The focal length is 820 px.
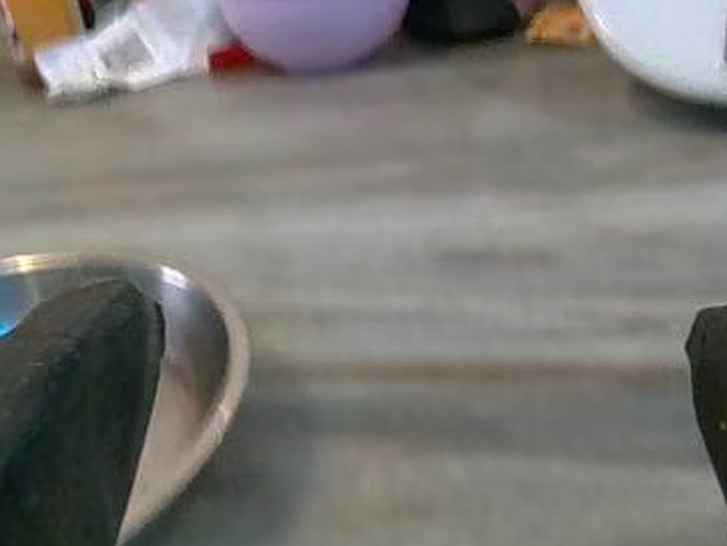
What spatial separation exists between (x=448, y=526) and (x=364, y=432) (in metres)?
0.04

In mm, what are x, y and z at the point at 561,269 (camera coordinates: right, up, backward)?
(71, 1, -290)

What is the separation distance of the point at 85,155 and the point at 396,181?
20.1 cm

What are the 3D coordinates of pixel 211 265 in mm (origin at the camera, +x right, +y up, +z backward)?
(-61, 3, -326)

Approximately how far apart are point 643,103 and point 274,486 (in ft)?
1.04

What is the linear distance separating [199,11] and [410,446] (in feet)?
1.60

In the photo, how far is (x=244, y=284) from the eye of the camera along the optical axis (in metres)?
0.31

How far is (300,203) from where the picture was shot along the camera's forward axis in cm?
37.1

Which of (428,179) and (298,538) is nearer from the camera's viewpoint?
(298,538)

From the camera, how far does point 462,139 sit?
42.0 centimetres

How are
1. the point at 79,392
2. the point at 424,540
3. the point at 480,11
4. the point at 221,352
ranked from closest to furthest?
the point at 79,392, the point at 424,540, the point at 221,352, the point at 480,11

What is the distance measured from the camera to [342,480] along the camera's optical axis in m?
0.21

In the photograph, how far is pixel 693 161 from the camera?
1.178ft

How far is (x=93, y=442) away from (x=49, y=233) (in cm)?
32.1

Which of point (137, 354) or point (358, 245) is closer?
point (137, 354)

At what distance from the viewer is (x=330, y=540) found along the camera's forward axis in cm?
19.2

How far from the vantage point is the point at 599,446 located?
0.686ft

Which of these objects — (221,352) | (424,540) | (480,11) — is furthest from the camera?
(480,11)

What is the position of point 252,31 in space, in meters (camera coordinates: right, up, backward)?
(-0.076, 0.164, -0.549)

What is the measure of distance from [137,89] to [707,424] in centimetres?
55.7

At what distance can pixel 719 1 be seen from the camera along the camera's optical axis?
1.221ft

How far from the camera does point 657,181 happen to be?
0.34 m

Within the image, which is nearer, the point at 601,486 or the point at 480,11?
the point at 601,486
